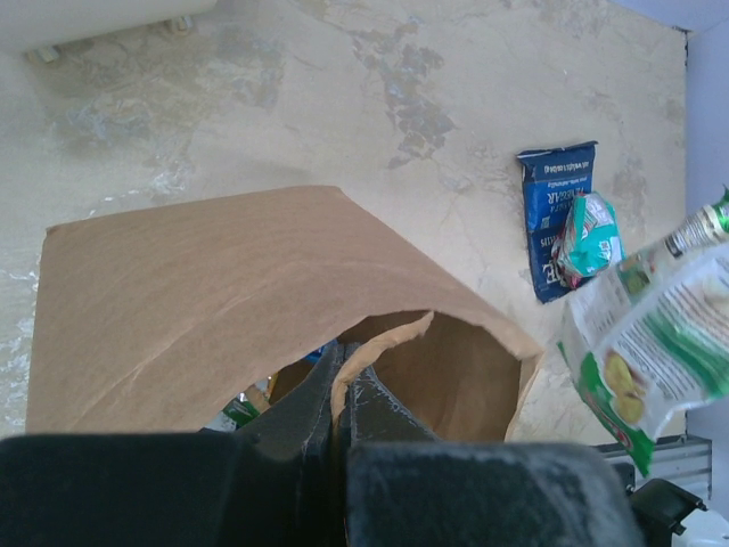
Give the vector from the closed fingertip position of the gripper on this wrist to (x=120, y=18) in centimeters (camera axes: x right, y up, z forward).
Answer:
(-19.1, 23.1, 20.1)

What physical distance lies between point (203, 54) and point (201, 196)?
0.149m

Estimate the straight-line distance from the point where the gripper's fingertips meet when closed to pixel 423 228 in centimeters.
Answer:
42.0

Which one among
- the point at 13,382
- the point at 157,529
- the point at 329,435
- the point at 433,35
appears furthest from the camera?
the point at 433,35

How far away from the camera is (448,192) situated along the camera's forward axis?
56.9 cm

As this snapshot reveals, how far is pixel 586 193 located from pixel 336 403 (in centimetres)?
66.9

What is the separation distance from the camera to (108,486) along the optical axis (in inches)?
1.20

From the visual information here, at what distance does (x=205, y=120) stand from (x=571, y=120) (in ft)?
1.707

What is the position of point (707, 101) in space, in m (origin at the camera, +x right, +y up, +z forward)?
(0.603, 0.313, 0.782)

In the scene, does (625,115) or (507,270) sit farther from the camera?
(625,115)

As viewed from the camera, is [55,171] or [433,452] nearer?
[433,452]

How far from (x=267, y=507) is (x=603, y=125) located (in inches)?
31.03

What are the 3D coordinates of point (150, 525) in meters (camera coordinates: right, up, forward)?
(-0.014, -0.016, 0.029)

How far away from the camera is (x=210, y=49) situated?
0.458 meters

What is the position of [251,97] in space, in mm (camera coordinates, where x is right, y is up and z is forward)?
(-128, 193, 473)

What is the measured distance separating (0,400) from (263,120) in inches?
14.12

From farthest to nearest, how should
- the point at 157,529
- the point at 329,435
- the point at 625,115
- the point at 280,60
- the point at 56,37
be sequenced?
the point at 625,115
the point at 280,60
the point at 56,37
the point at 329,435
the point at 157,529

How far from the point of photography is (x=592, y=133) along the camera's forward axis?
2.223 ft

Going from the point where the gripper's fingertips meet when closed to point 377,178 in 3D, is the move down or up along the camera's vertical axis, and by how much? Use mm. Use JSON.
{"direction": "up", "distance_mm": 143}

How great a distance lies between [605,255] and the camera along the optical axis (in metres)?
0.599

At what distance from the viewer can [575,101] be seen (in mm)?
666

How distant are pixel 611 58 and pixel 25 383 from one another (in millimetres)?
880

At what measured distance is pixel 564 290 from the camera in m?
0.632

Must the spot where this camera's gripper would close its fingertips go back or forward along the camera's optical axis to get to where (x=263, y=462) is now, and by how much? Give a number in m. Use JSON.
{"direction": "back", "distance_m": 0.107}

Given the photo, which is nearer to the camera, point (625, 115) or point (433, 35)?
point (433, 35)

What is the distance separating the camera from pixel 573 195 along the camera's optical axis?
63.0 centimetres

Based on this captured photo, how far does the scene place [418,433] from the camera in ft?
0.259
